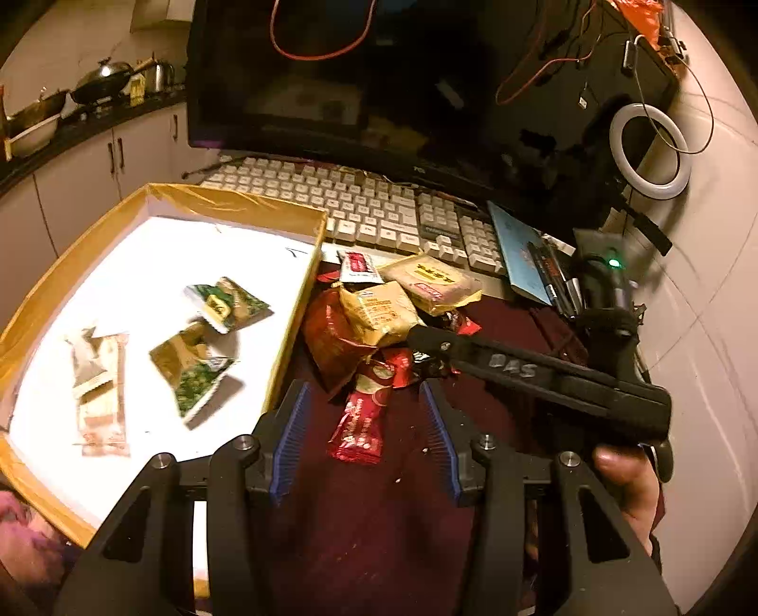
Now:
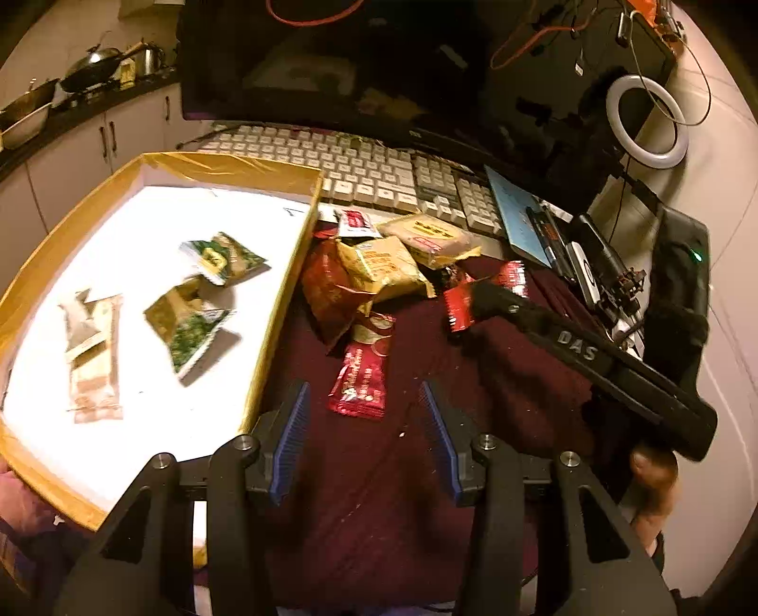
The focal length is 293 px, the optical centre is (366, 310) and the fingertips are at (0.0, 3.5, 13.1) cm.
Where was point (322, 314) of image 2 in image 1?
[324, 366]
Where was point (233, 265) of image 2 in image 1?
[237, 310]
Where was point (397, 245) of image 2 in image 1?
[398, 292]
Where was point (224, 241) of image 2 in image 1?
[228, 286]
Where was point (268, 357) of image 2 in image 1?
[272, 400]
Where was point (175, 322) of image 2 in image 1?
[180, 369]
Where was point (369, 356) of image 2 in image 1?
[369, 405]
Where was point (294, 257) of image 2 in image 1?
[298, 303]
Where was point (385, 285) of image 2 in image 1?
[385, 333]
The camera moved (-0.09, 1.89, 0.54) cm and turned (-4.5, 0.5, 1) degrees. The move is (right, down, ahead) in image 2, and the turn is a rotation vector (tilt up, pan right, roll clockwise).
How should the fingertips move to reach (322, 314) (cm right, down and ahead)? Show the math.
In image 1: (324, 366)
Lens distortion: small
With the camera's turn undone = (324, 366) rotated by (4.5, -0.5, -1) degrees = (323, 343)
Parallax in y = 343 − 314 = 29 px
Pixels from centre = 343 − 310 = 33 px
Depth = (focal length × move down − pixels from centre × move ahead) ÷ parallax = (293 × 1.89 − 33 × 0.54) ÷ 29 = (553.77 − 17.82) ÷ 29 = 535.95 ÷ 29 = 18.5 cm
Right of the camera = (x − centre x) × depth ÷ focal length = (322 − 366) × 18.5 ÷ 293 = -2.8 cm
Down from the camera = (y − centre y) × depth ÷ focal length = (314 − 310) × 18.5 ÷ 293 = 0.3 cm
From the fingertips = (right, down, depth) − fingertips = (-2.8, 0.3, 18.5) − (0.0, 3.5, 13.1) = (-2.8, -3.2, 5.4) cm
If I closed now, would that point be between the fingertips? no
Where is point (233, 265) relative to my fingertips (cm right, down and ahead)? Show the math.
In image 1: (237, 310)
Lens distortion: too large to triangulate
Depth ≈ 19.1 cm
Right of the camera ≈ -9.4 cm
Down from the camera ≈ -3.2 cm
From the fingertips = (right, down, depth) − fingertips = (-9.4, -3.2, 19.1) − (0.0, 3.5, 13.1) = (-9.4, -6.7, 6.0) cm
If I closed now, would that point be between the fingertips? no
